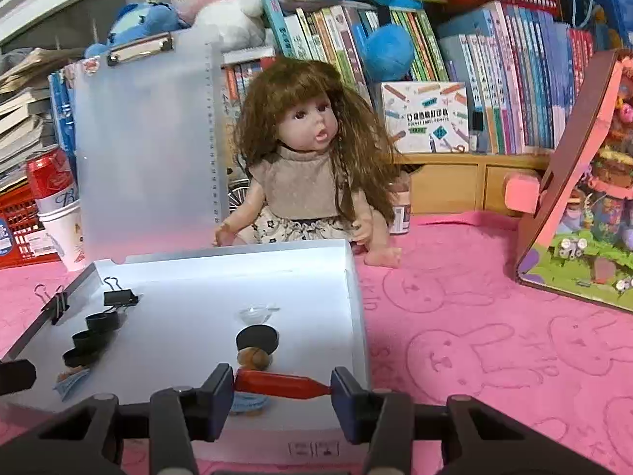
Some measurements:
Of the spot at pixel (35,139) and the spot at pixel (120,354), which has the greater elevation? spot at pixel (35,139)
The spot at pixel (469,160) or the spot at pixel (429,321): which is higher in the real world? spot at pixel (469,160)
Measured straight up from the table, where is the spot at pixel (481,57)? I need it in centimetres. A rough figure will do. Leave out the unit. 23
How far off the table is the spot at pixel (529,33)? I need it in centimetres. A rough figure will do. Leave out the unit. 28
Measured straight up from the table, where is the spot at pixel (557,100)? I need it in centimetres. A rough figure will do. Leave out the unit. 18
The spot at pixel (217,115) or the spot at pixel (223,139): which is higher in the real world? spot at pixel (217,115)
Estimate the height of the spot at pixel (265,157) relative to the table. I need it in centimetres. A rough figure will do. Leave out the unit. 11
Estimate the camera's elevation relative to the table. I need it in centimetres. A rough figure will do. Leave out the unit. 19
